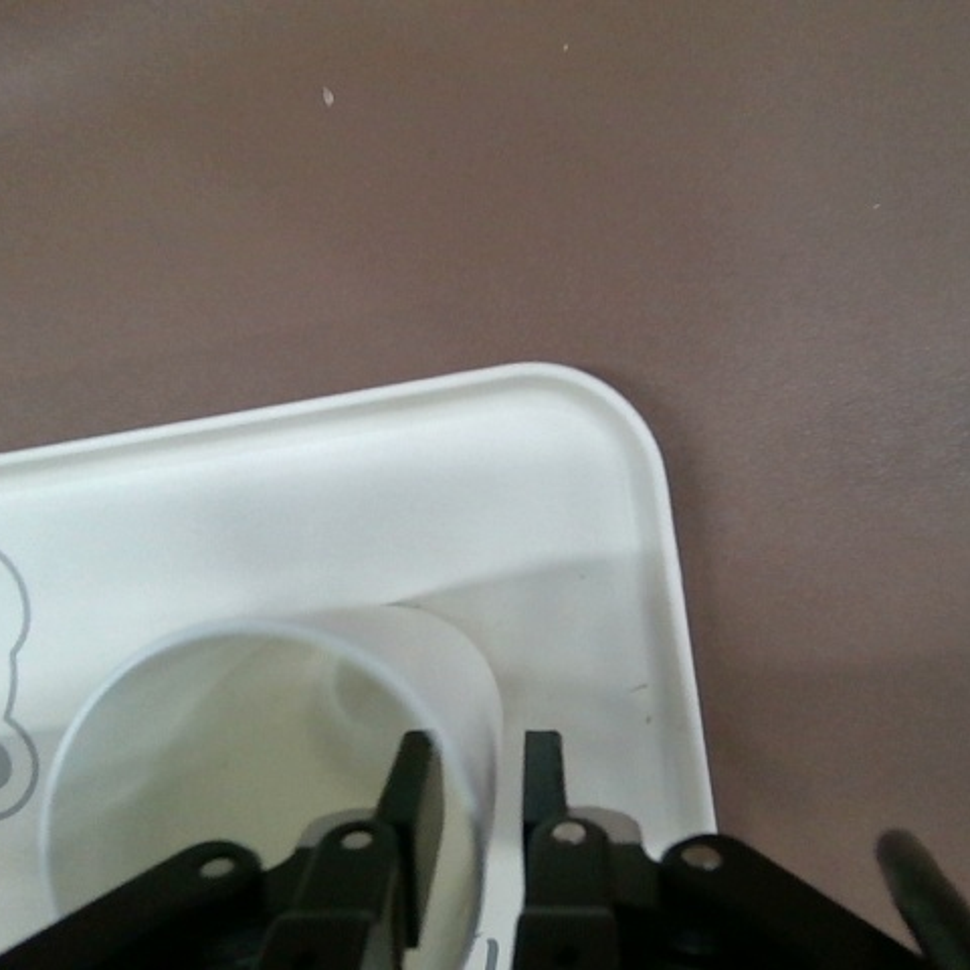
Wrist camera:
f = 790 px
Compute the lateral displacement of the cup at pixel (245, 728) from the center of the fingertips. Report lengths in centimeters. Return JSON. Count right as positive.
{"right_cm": -5.7}
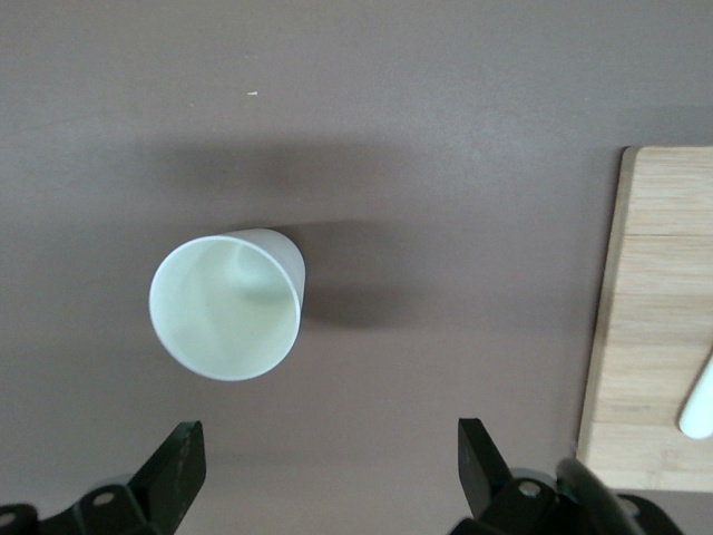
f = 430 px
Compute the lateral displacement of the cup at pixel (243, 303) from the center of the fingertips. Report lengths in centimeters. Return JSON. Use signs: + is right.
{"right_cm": -6.3}
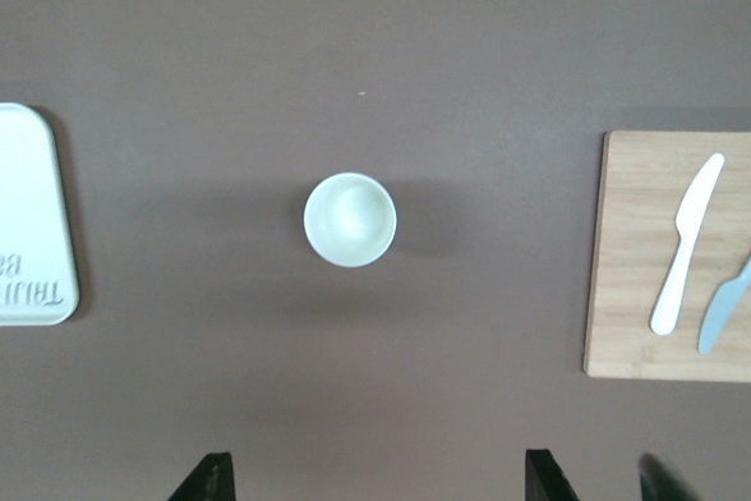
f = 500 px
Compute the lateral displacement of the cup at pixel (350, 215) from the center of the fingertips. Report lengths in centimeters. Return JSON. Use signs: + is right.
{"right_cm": -4.1}
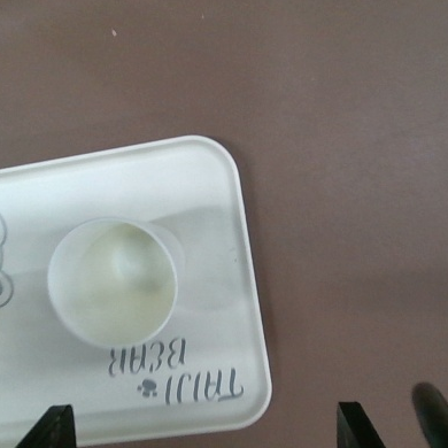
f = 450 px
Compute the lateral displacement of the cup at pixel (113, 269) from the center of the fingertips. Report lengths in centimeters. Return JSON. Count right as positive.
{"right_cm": -8.0}
